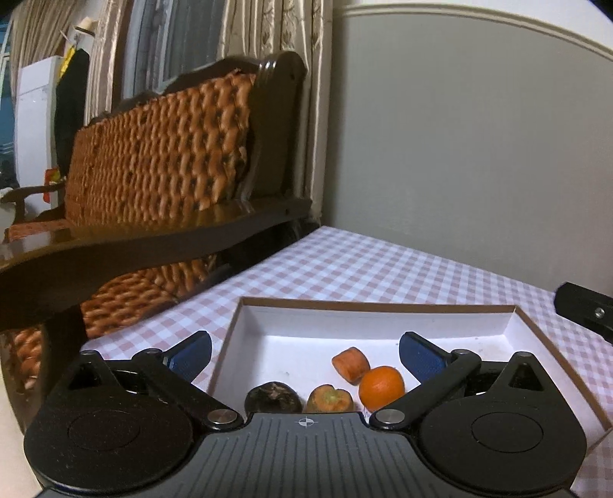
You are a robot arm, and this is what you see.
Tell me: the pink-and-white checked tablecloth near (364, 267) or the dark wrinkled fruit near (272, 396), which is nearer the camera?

The dark wrinkled fruit.

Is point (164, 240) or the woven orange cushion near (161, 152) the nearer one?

Point (164, 240).

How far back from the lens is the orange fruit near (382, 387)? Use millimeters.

184mm.

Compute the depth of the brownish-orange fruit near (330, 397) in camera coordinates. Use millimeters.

193mm.

